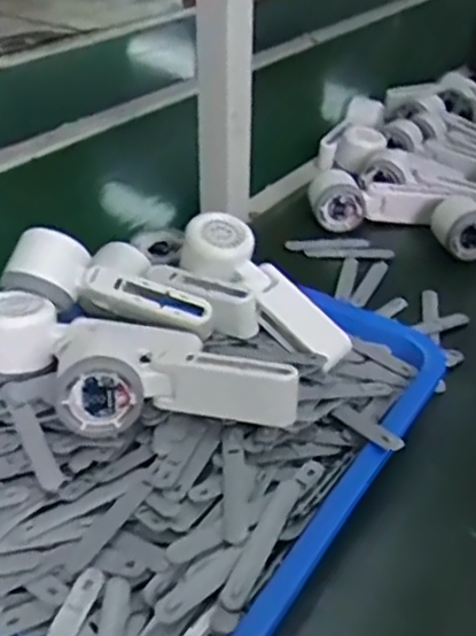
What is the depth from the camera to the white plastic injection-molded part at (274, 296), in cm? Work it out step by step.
Edge pixels: (187, 224), (352, 348)
Real span parallel to the image plane: about 16.9 cm
Span in pixels = sqrt((352 - 187)^2 + (348 - 224)^2) = 206 px
Focal length: about 740 px
Depth = focal length * real span / span in pixels = 740 * 16.9 / 206 = 60.7 cm
